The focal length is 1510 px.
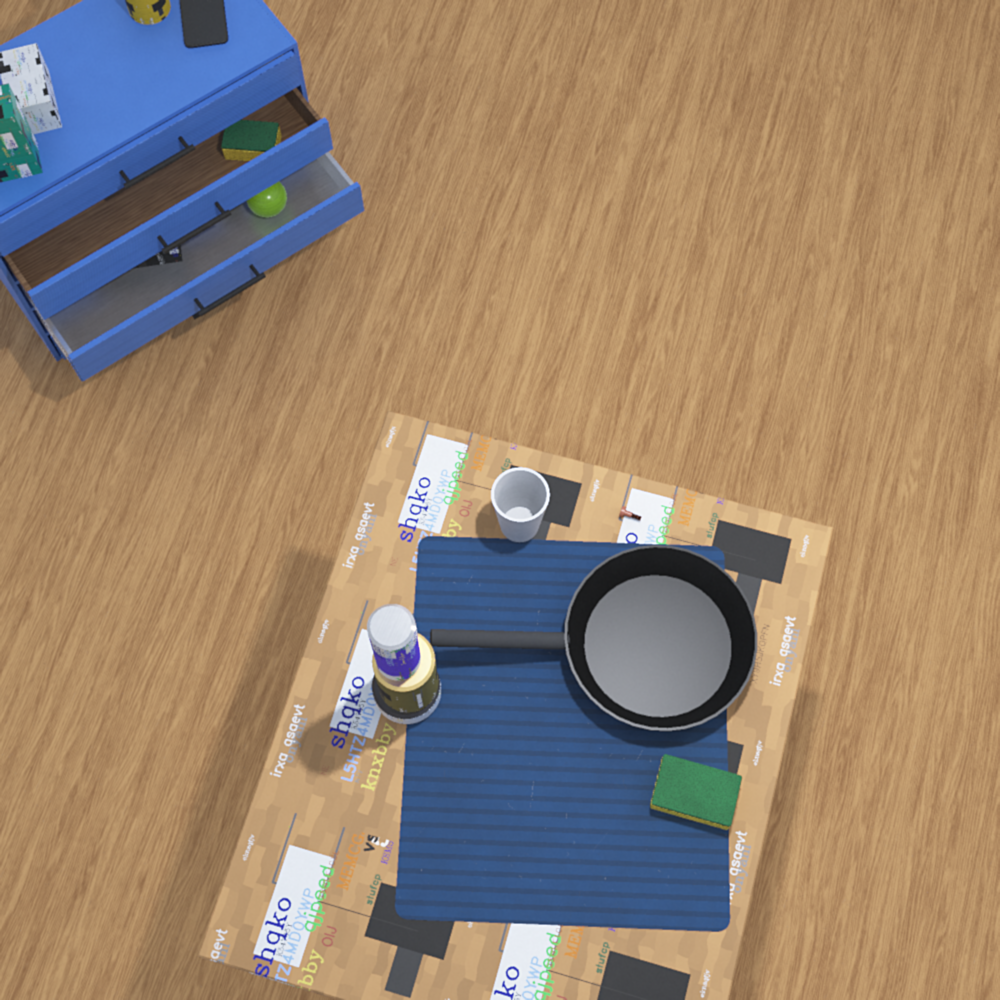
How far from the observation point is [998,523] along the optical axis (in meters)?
2.838

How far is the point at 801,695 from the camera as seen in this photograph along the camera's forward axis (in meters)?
2.717

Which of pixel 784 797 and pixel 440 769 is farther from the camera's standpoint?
pixel 784 797

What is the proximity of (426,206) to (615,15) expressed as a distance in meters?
0.626

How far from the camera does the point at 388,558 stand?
1968 mm

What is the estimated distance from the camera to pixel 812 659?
8.995ft

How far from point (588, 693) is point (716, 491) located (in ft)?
3.554

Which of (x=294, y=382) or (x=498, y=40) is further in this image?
(x=498, y=40)

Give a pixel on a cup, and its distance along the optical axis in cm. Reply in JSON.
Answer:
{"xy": [520, 502], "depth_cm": 197.8}

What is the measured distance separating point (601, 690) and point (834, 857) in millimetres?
927

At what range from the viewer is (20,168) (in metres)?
2.522

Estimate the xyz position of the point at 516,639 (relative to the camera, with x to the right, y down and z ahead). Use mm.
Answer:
(20, 172, 1869)

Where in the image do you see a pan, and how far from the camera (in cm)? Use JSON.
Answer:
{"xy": [648, 637], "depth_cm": 192.3}

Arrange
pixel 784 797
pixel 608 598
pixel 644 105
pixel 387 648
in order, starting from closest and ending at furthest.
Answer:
pixel 387 648 < pixel 608 598 < pixel 784 797 < pixel 644 105

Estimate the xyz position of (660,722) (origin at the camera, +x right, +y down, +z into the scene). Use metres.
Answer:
(0.197, 0.273, 1.861)

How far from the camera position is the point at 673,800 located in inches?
71.76

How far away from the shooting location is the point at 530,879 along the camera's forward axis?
1816mm

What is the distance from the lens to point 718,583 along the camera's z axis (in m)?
1.924

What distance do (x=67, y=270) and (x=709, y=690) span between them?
54.44 inches
